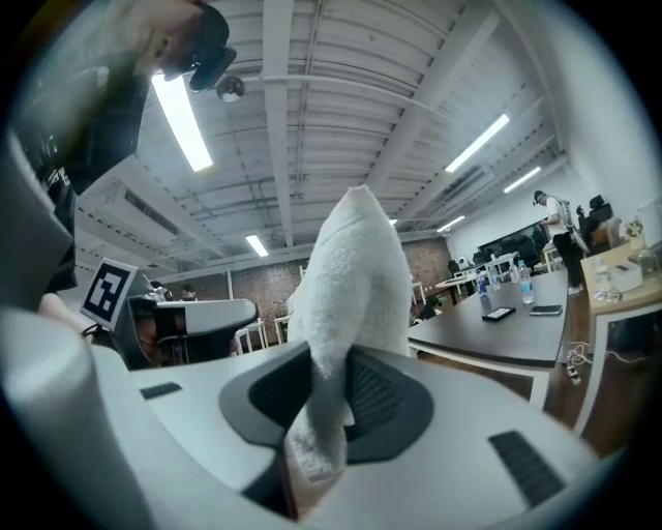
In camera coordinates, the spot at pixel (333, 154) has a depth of 2.04 m.
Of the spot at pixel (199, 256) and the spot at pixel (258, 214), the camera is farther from the spot at pixel (199, 256).
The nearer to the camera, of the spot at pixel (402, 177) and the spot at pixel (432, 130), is the spot at pixel (432, 130).
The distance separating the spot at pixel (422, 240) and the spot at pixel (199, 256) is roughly 7.63 m.
